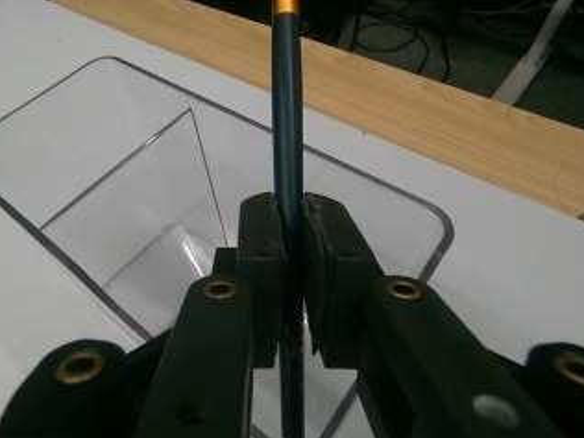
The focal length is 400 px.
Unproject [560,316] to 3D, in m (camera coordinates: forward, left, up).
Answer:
(0.184, -0.116, -0.043)

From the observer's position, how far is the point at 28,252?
0.684ft

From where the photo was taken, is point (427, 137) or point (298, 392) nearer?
point (298, 392)

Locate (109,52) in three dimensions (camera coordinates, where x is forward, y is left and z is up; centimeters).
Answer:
(32.2, 15.2, 13.9)

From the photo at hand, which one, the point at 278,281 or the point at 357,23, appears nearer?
the point at 278,281

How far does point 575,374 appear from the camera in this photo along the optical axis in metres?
0.060

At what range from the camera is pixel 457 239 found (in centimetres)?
20.8

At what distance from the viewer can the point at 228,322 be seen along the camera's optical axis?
0.207ft

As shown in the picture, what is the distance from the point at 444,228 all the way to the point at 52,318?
18.3 cm

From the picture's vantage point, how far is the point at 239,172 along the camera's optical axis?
13.9 cm

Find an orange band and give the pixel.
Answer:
[287,6]

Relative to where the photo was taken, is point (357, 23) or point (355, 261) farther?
point (357, 23)

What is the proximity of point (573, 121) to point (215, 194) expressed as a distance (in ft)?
4.747

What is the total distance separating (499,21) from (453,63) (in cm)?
34.2

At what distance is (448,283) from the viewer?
19.4cm

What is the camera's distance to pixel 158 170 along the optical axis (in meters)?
0.126

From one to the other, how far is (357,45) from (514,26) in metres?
0.589

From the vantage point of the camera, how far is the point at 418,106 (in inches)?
11.87
